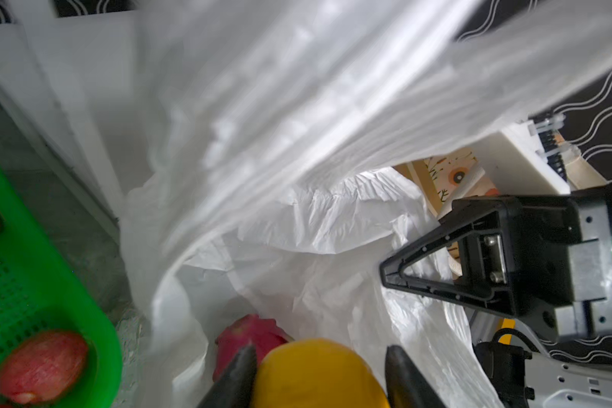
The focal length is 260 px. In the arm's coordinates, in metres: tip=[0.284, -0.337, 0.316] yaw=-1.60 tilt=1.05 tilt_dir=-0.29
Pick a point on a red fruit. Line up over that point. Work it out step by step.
Red fruit: pixel (42, 367)
Where the gripper would land: (321, 364)
Gap right in the image: about -0.159 m
Gap up in the image: about 0.004 m
Image right, in the arm's axes = (cos(yaw), sin(yaw)) = (cos(-1.60), sin(-1.60)) = (-0.029, -1.000)
Image up, in the arm's axes = (-sin(yaw), cos(yaw)) = (1.000, -0.029)
Move = gap right * image right + gap up * image up = -0.159 * (-0.029, -1.000) + 0.004 * (1.000, -0.029) = (0.009, 0.159) m
New position = tip + move = (0.284, -0.337) + (0.009, 0.159) = (0.293, -0.178) m
Length of the move = sqrt(0.009^2 + 0.159^2) = 0.159 m
Lined up already (within 0.02 m)? 0.159 >= 0.02, so no
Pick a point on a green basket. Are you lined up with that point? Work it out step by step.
Green basket: pixel (27, 295)
Where the gripper would land: (321, 364)
Gap right in the image: about -0.217 m
Gap up in the image: about 0.070 m
Image right, in the arm's axes = (cos(yaw), sin(yaw)) = (cos(-1.60), sin(-1.60)) = (-0.029, -1.000)
Image up, in the arm's axes = (-sin(yaw), cos(yaw)) = (1.000, -0.029)
Move = gap right * image right + gap up * image up = -0.217 * (-0.029, -1.000) + 0.070 * (1.000, -0.029) = (0.076, 0.215) m
New position = tip + move = (0.284, -0.337) + (0.076, 0.215) = (0.360, -0.122) m
Length of the move = sqrt(0.076^2 + 0.215^2) = 0.228 m
Lined up (within 0.02 m)? 0.228 >= 0.02, so no
